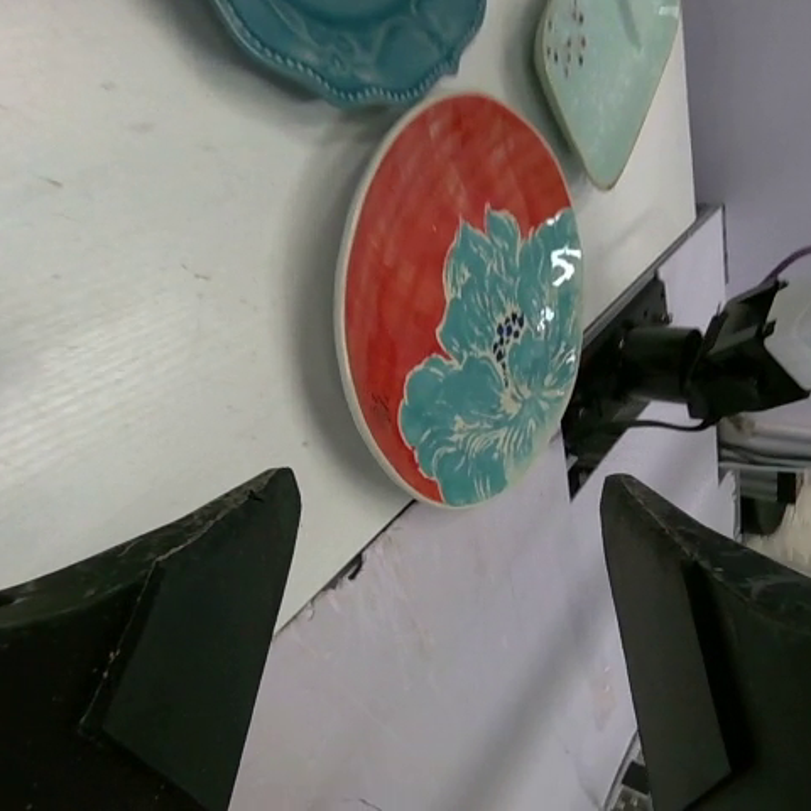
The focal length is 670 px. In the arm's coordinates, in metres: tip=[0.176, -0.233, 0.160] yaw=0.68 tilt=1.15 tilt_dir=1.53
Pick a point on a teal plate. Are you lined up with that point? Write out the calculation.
Teal plate: at (602, 49)
Spot straight below the gripper: (118, 429)
Error right in the image ≈ 0.340 m
Error up in the image ≈ 0.228 m
Image right, in the arm's axes = (cos(yaw), sin(yaw)) = (cos(0.68), sin(0.68)) = (0.778, 0.629)
Image up, in the arm's axes = (-sin(yaw), cos(yaw)) = (-0.629, 0.778)
Move = error right × image right + error up × image up = 0.340 × (0.778, 0.629) + 0.228 × (-0.629, 0.778) = (0.121, 0.391) m
Goal = tip + move = (0.176, -0.233) + (0.121, 0.391) = (0.297, 0.158) m
Distance to move = √(0.121² + 0.391²) = 0.409 m
Lined up (within 0.02 m)? 0.409 ≥ 0.02, so no
